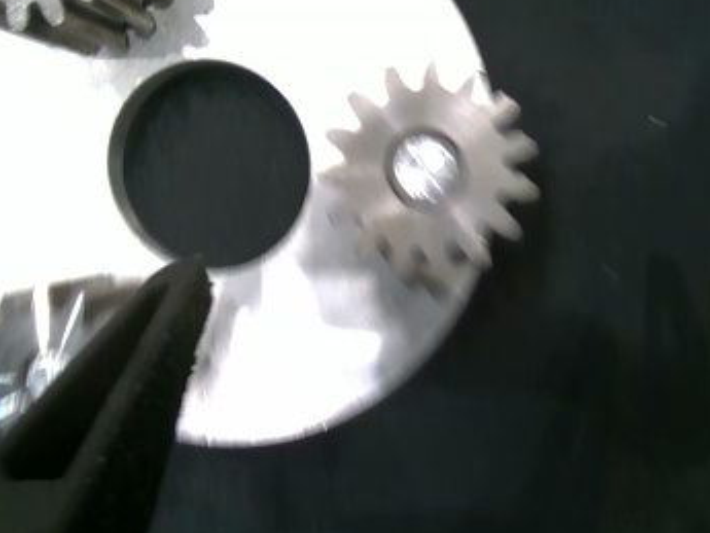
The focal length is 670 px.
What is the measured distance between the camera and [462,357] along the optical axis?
16.7 cm

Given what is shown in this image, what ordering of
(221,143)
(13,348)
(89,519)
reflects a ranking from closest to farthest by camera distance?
(89,519), (13,348), (221,143)

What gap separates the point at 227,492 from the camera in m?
0.182

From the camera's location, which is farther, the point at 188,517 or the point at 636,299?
the point at 188,517

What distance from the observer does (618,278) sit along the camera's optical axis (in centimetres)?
15.9

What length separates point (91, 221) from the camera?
16.7cm

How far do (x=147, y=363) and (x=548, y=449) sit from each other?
11.2 cm

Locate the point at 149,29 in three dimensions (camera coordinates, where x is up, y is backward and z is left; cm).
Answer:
(5.4, -15.9, 4.6)

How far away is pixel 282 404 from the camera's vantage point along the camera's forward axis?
0.168 metres

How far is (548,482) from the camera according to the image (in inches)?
6.60

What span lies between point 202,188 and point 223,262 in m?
0.019

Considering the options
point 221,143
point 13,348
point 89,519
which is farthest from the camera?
point 221,143

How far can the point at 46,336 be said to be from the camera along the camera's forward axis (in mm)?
145

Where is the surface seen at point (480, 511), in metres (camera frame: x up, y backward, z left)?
(-0.065, -0.171, -0.033)

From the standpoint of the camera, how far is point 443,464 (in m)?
0.172

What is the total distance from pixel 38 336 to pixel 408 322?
3.22 inches

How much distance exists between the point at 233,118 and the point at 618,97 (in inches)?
3.60

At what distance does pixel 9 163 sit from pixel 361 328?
0.307 ft

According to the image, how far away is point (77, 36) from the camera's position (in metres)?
0.148

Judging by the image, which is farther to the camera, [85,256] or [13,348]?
[85,256]

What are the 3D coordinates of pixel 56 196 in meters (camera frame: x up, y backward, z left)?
(0.017, -0.167, 0.072)

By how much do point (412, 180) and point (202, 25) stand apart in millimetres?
60
